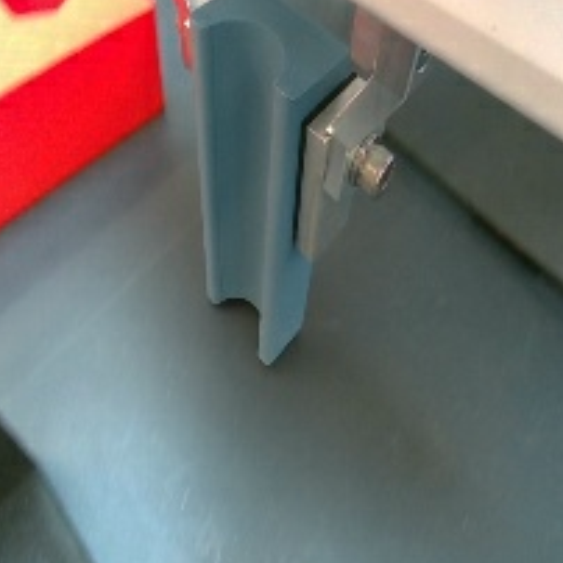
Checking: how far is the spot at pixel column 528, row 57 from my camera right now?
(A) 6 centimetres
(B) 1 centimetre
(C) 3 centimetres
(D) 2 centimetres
A
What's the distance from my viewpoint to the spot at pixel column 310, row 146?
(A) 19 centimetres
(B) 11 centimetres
B
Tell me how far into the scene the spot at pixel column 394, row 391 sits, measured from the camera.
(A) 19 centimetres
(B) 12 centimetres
A
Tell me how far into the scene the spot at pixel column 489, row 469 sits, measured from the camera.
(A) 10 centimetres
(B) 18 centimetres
B
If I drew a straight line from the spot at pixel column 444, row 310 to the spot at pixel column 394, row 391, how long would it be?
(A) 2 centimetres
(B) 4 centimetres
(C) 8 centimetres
B
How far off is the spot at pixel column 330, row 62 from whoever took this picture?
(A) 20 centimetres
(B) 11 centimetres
B
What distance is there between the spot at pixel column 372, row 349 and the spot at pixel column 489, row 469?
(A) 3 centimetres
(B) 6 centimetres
B
